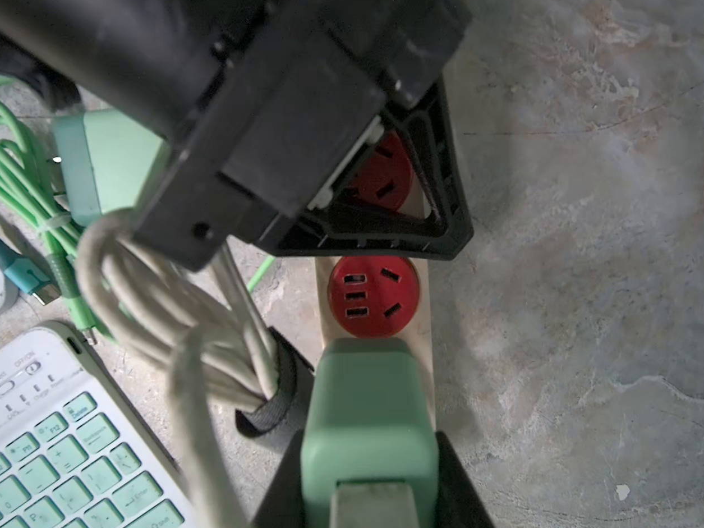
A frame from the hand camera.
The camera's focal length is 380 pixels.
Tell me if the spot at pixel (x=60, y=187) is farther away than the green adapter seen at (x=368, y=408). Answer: yes
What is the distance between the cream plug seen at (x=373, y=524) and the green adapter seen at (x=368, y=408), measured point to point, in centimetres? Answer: 1.9 centimetres
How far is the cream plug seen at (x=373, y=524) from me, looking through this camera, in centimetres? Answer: 6.3 centimetres
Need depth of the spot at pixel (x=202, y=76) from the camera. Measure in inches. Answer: 2.7 inches
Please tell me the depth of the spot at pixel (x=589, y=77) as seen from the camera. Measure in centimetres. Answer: 17.1 centimetres
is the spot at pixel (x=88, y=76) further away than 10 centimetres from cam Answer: no
